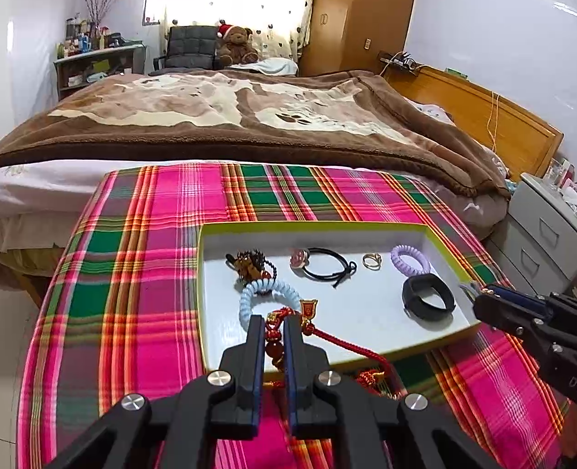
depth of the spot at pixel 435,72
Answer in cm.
147.3 cm
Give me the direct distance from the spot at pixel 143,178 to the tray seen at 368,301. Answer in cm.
34.0 cm
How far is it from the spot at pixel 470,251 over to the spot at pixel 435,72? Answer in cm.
171.5 cm
